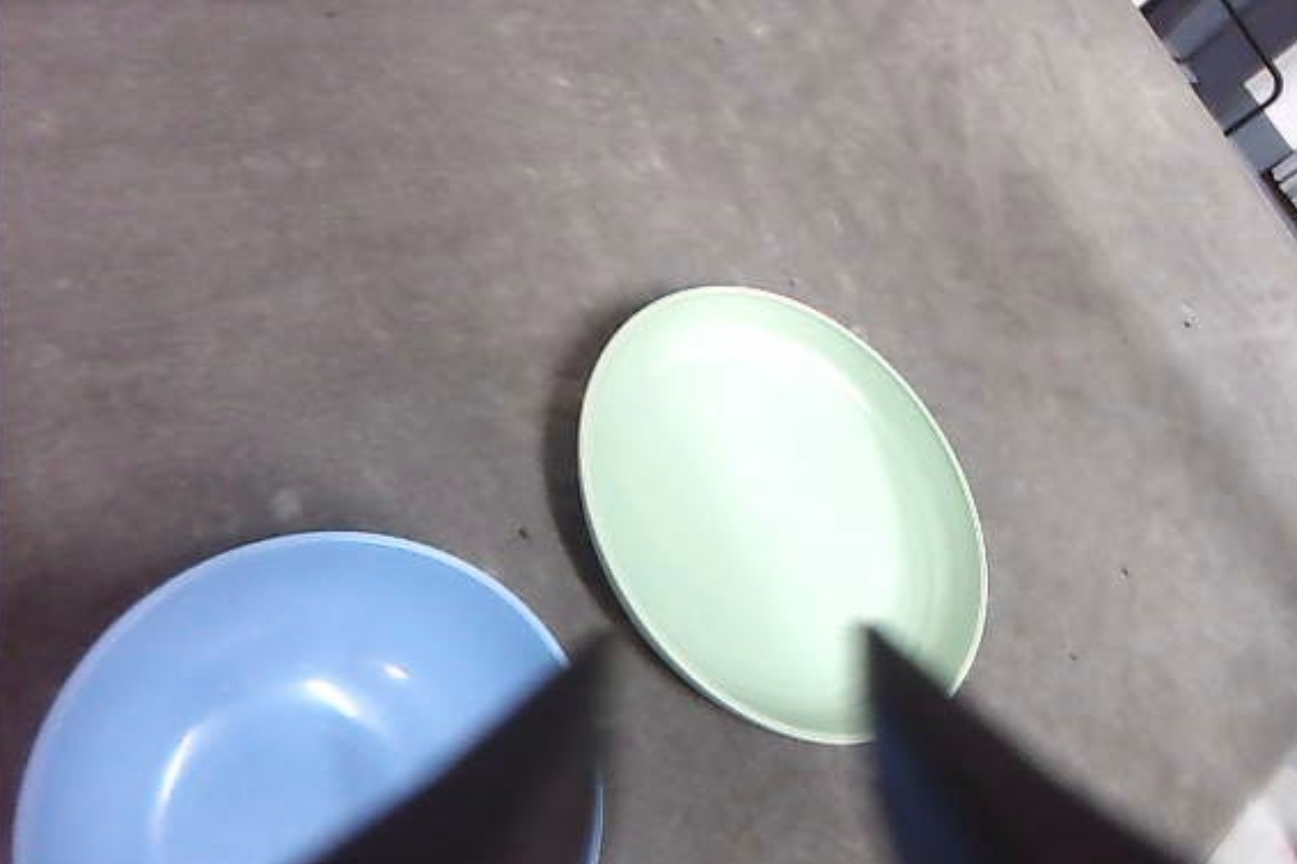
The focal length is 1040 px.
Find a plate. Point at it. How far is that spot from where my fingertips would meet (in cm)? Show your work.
Where the fingertips would meet: pixel (749, 654), depth ≈ 12.3 cm
Plate: pixel (771, 498), depth ≈ 43.9 cm
Ahead = object depth − fingertip depth = 43.9 − 12.3 = 31.6 cm
Right of the fingertips ≈ 1.2 cm
Down from the fingertips ≈ 1.0 cm
Total distance = √(ahead² + right² + down²) = √(31.6² + 1.2² + 1.0²) = 31.6 cm
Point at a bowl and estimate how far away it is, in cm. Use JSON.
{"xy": [269, 748], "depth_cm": 29.4}
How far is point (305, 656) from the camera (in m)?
0.302
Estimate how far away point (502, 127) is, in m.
0.466
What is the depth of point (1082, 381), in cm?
63.6
